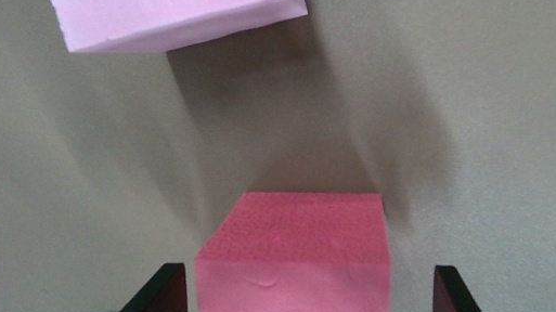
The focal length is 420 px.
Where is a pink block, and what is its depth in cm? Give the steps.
Position in the image: (293, 272)
Opposite edges: (197, 289), (389, 289)
Size in pixels = 389 − 197 = 192 px
Real size ≈ 5.7 cm
Distance = focal length × real size ÷ size in pixels = 420 × 5.7 ÷ 192 = 12.5 cm
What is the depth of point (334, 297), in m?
0.124
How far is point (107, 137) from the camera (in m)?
0.183
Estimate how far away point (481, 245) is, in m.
0.183
